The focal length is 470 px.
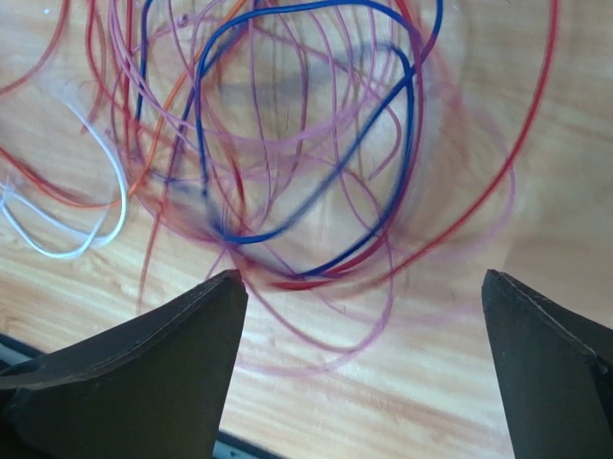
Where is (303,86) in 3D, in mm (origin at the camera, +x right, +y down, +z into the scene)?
(0, -50, 164)

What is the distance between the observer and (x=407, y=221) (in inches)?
6.50

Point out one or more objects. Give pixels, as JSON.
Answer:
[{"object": "red cable", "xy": [539, 87]}, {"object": "blue cable", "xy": [409, 87]}]

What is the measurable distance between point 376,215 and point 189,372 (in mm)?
89

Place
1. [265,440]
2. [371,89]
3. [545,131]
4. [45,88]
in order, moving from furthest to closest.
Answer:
[265,440]
[45,88]
[371,89]
[545,131]

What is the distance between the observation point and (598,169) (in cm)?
12.9

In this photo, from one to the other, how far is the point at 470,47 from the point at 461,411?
0.140 meters

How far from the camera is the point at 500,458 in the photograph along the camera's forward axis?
0.611ft

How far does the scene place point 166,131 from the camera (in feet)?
0.660

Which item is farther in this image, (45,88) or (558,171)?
(45,88)

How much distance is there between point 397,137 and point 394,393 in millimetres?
111

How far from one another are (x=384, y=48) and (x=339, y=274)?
0.087 meters

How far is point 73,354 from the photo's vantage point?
8.8cm

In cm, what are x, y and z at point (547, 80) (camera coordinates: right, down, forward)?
(7.0, -4.3, 12.7)

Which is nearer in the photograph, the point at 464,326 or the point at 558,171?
the point at 558,171

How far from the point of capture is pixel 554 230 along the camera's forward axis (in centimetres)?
14.2

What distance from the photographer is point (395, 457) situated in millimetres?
213

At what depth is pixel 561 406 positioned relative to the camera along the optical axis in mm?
83
